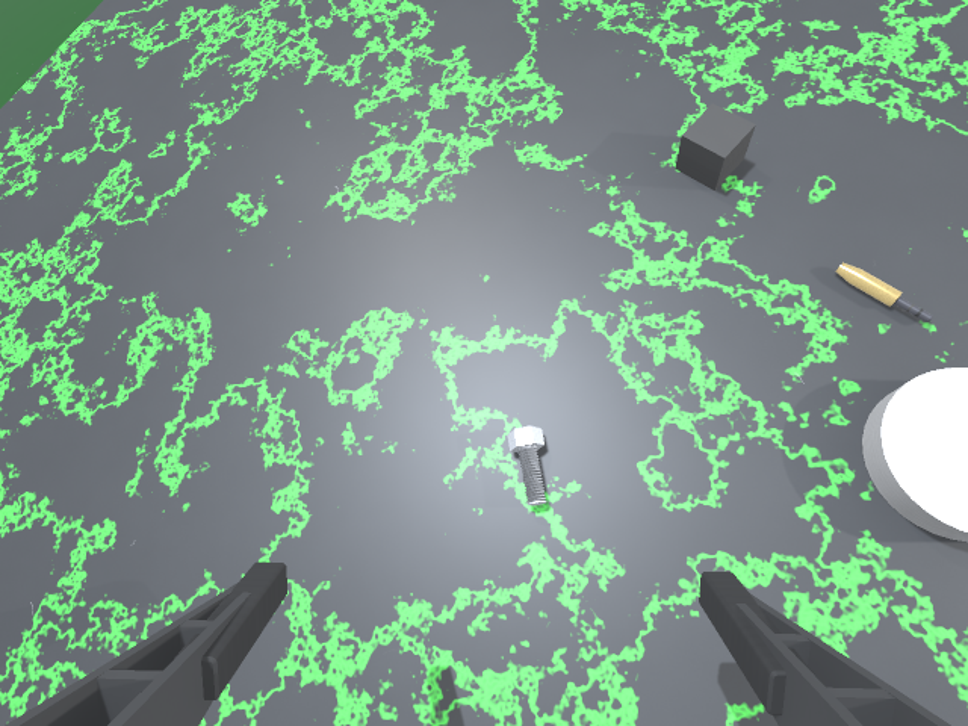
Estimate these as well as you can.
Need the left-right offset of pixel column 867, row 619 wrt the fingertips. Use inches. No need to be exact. For pixel column 867, row 619: 5 in to the right.
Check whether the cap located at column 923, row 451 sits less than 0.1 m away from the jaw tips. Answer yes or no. No
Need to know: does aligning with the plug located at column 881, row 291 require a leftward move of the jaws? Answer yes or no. No
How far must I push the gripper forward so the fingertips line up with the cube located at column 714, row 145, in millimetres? Still 142 mm.
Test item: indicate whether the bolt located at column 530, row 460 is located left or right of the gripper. Looks like right.
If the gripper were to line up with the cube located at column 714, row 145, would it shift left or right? The answer is right.
